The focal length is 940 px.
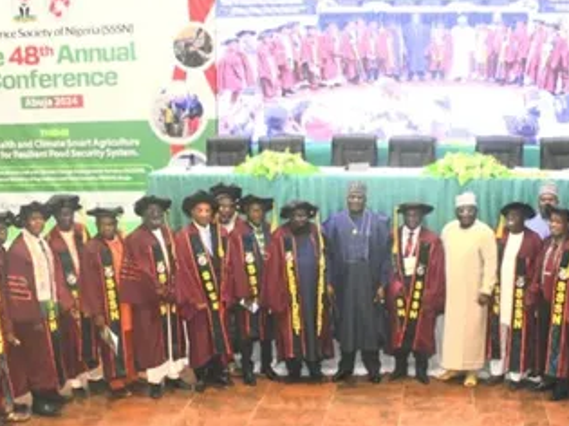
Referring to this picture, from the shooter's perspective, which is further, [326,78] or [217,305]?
[326,78]

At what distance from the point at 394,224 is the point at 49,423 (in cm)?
276

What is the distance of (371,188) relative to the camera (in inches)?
281

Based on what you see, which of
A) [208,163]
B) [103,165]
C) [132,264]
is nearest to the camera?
[132,264]

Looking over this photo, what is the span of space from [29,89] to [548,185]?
5.77 metres

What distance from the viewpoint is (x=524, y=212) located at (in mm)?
6613

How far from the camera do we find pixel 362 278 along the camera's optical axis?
6.86 meters

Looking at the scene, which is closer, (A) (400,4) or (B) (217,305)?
(B) (217,305)

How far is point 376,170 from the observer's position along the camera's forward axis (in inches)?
293

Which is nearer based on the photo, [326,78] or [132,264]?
[132,264]

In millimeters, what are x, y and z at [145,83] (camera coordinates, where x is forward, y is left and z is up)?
(9811, 1421, 1327)

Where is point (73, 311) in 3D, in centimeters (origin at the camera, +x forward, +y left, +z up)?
(666, 145, -68)

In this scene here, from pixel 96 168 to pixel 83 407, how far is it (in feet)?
13.0

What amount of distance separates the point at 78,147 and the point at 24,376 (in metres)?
4.17

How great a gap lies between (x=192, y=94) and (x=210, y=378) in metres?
3.60

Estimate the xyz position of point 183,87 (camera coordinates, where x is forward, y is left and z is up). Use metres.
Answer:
(9.72, 1.03, 1.28)

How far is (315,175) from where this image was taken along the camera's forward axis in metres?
7.22

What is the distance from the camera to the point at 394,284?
6.85 meters

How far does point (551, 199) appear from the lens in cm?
672

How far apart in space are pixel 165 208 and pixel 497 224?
7.99ft

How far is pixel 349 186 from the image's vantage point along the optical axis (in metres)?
7.04

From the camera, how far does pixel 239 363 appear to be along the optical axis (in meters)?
7.36

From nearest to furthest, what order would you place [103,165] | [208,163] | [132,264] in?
[132,264]
[208,163]
[103,165]
